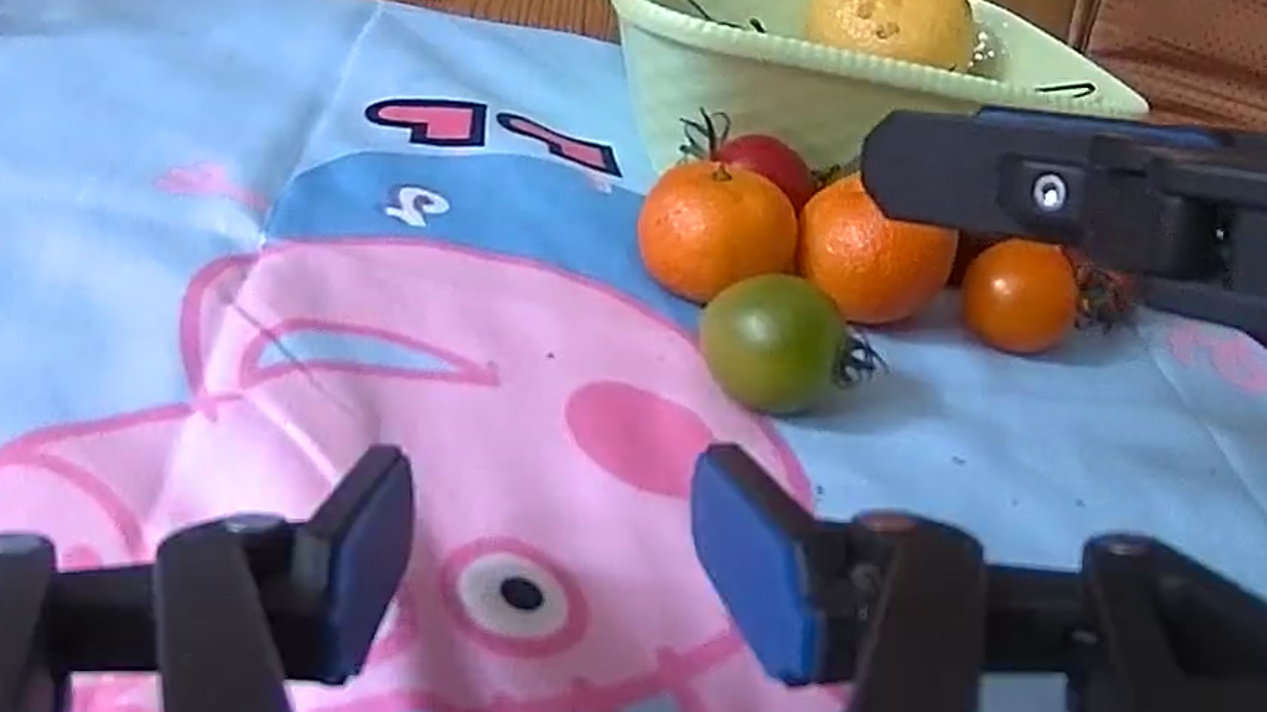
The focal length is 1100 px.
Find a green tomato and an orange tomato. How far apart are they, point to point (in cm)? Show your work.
Green tomato: at (775, 337), depth ~ 21.5 cm
Orange tomato: at (1019, 284), depth ~ 25.6 cm
Difference across the image ~ 7.1 cm
Depth difference = 25.6 - 21.5 = 4.1 cm
Distance = sqrt(difference across the image**2 + depth difference**2) = sqrt(7.1**2 + 4.1**2) = 8.2 cm
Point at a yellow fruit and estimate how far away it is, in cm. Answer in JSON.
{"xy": [905, 6], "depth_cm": 38.6}
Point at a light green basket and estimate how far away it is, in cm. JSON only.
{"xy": [692, 66], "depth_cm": 29.4}
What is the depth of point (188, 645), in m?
0.076
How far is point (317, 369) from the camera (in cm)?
21.2
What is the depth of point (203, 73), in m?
0.340
